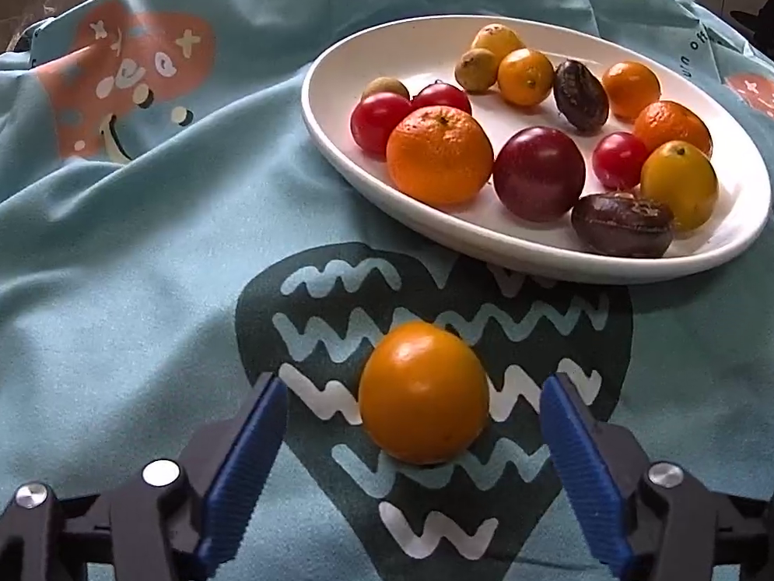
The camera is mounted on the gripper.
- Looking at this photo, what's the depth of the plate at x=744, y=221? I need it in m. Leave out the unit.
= 0.179
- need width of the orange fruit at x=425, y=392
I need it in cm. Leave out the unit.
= 3.8
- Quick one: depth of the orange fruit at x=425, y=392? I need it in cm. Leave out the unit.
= 12.1
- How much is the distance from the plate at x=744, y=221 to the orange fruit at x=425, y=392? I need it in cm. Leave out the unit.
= 16.6
